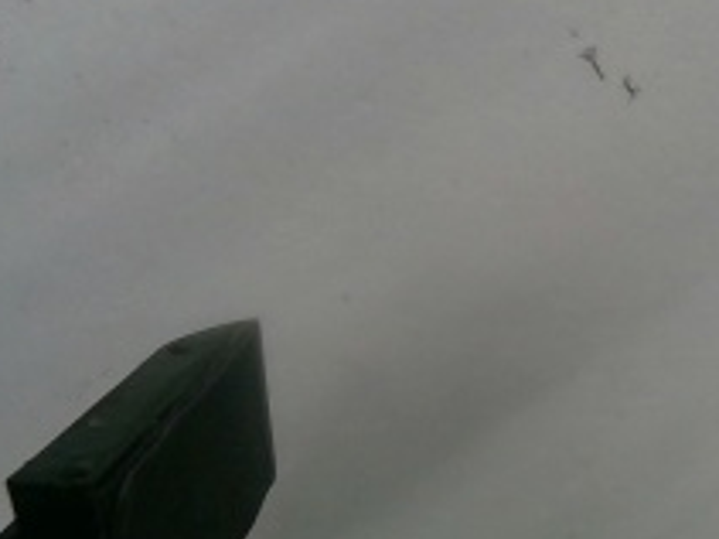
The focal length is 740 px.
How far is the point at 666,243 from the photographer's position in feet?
0.522

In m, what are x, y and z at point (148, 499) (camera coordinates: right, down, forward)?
(-0.019, 0.022, 0.073)

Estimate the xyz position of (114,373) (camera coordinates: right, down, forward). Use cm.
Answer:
(-5.1, 2.2, 16.6)

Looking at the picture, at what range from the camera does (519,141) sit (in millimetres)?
161

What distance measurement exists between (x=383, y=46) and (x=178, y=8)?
4.3cm

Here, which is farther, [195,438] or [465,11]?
[465,11]

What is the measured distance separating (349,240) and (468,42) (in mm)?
50

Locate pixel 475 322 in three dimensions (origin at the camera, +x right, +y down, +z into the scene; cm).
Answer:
(2.6, 1.2, 16.2)

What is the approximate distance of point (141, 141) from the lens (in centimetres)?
16.5

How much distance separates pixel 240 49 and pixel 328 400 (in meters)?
0.077

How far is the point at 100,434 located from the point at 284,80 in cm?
10.5

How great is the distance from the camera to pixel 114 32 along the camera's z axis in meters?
0.165

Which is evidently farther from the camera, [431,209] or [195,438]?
[431,209]

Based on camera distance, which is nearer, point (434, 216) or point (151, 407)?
point (151, 407)

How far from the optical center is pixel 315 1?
163 mm

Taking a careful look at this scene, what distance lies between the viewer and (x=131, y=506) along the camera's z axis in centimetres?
6.9

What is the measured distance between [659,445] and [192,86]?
129mm

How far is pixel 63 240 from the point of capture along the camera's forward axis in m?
0.167

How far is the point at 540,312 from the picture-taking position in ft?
0.528

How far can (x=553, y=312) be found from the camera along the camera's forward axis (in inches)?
6.33

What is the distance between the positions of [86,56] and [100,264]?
43mm
